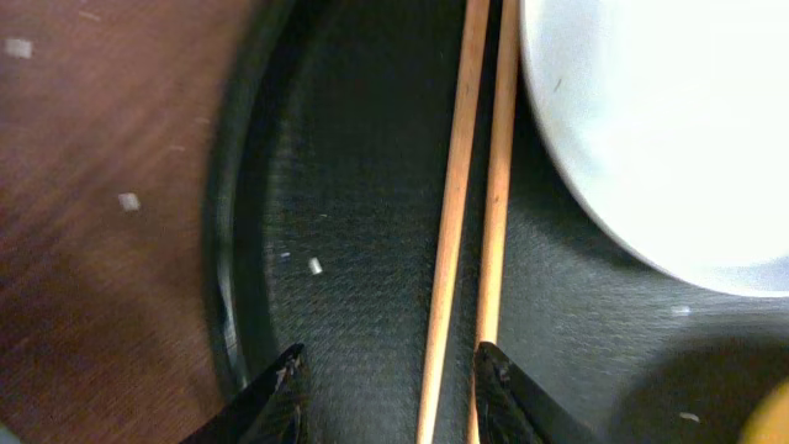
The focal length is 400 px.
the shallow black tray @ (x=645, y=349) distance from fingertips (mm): 117
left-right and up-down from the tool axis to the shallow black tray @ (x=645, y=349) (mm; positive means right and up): (99, -41)
